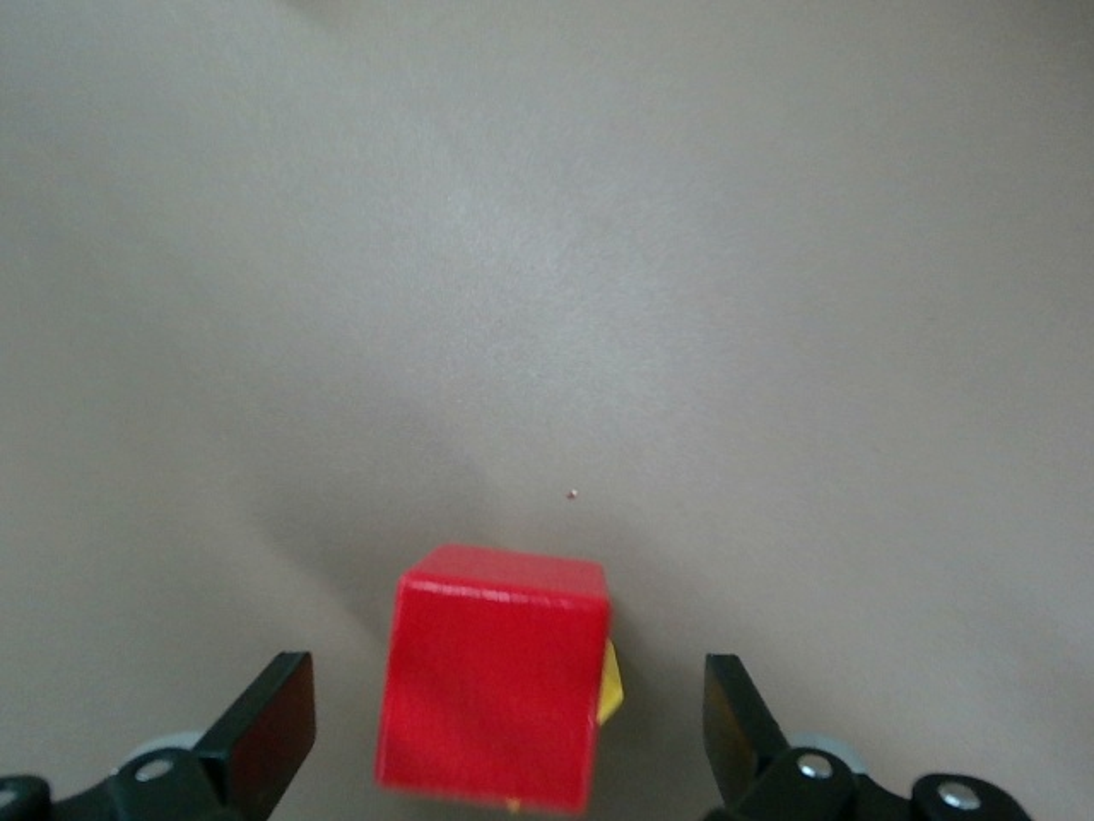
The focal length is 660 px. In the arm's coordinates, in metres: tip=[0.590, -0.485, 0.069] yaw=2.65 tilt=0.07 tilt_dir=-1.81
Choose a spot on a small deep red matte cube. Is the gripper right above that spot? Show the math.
Small deep red matte cube: pixel (499, 631)
Where the gripper would land: (510, 668)
Offset right in the image ≈ -0.001 m
Offset up in the image ≈ 0.013 m
Image right, in the arm's axes = (cos(yaw), sin(yaw)) = (cos(2.65), sin(2.65)) = (-0.882, 0.472)
Image up, in the arm's axes = (-sin(yaw), cos(yaw)) = (-0.472, -0.882)
Move = offset right × image right + offset up × image up = -0.001 × (-0.882, 0.472) + 0.013 × (-0.472, -0.882) = (-0.005, -0.012) m
Goal = tip + move = (0.590, -0.485) + (-0.005, -0.012) = (0.585, -0.497) m
Length of the move = √((-0.005)² + (-0.012)²) = 0.013 m
Lined up (within 0.02 m)? 0.013 < 0.02, so yes
